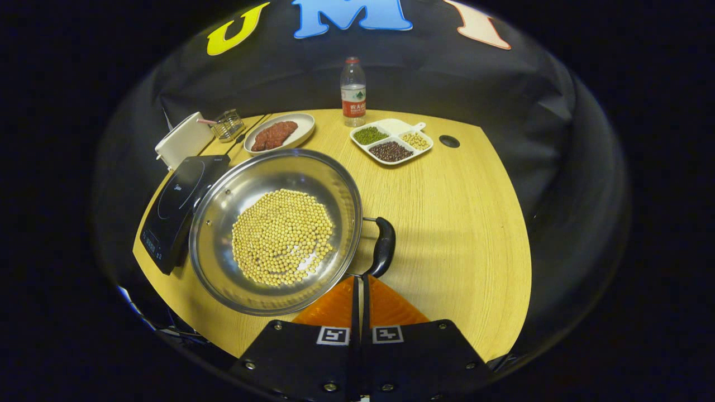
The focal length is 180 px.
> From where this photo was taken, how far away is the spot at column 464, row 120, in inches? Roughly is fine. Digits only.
17
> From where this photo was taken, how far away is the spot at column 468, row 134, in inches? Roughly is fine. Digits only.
16
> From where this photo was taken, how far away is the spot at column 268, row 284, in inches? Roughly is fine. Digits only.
8
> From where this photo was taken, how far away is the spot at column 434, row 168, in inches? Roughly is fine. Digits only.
13
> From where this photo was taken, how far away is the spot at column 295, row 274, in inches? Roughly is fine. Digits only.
8
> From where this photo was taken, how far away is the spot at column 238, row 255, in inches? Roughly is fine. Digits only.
9
